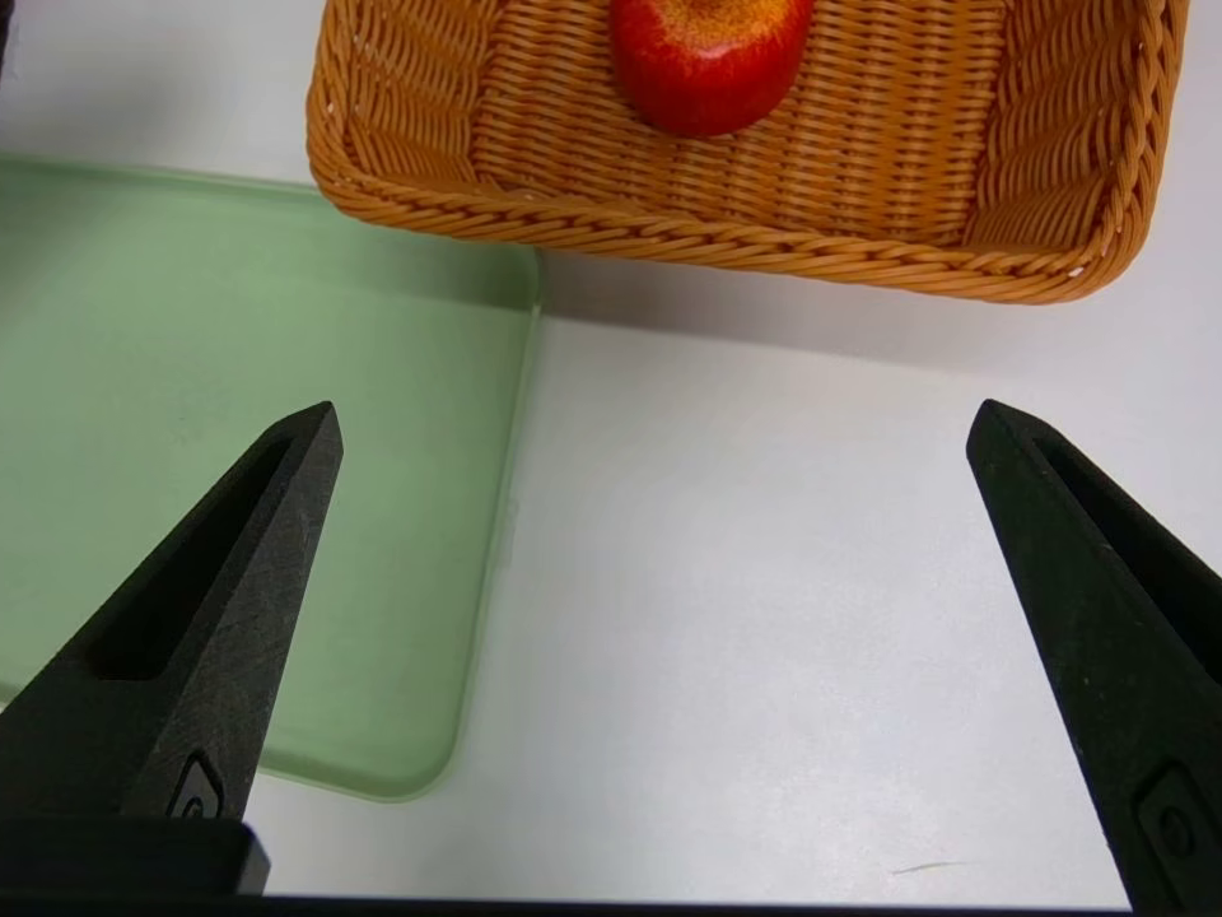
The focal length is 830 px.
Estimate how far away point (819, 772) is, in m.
0.348
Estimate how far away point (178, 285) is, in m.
0.406
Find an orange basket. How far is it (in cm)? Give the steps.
Pixel: (728, 242)
Opposite edges: (308, 152), (1166, 152)
Apparent size = 1166 − 308 = 858 px
Physical size ≈ 29.1 cm
Depth = focal length × physical size / apparent size = 830 × 29.1 / 858 = 28.2 cm
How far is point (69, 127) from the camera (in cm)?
42.4
